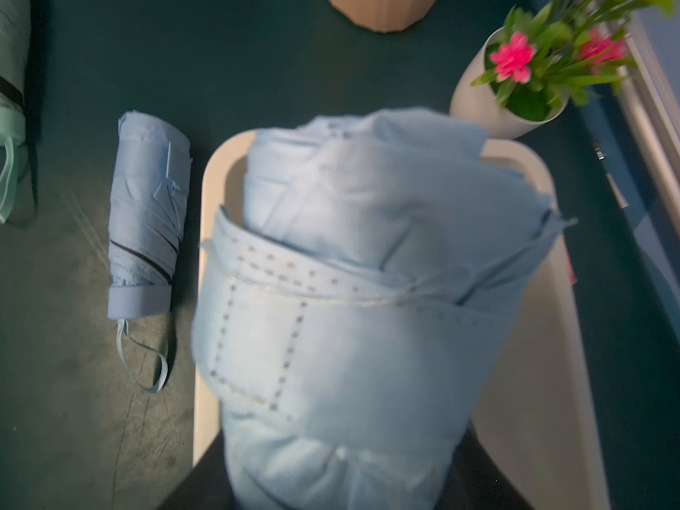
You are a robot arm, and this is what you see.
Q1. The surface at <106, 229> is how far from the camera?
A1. 0.265 metres

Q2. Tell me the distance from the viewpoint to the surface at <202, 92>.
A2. 0.301 metres

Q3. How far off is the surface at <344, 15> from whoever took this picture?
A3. 0.350 metres

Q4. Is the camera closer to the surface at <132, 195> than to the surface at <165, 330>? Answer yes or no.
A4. yes

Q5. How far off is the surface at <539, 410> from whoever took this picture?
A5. 0.205 metres

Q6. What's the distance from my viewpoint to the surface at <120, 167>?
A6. 0.225 metres

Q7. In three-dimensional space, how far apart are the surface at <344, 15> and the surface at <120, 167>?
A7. 0.311 metres

